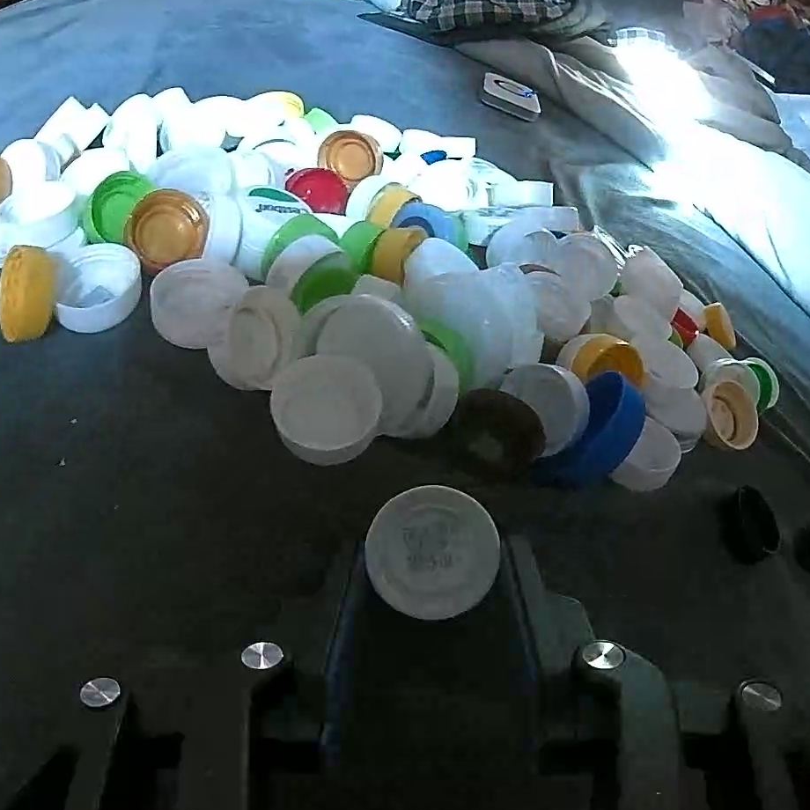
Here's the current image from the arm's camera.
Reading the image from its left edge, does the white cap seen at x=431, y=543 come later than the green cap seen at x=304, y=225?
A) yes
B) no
A) yes
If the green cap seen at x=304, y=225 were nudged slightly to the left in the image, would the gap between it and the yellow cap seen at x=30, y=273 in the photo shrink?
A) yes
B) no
A) yes
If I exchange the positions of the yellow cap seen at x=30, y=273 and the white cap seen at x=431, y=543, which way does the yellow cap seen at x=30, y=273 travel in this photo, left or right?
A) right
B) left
A) right
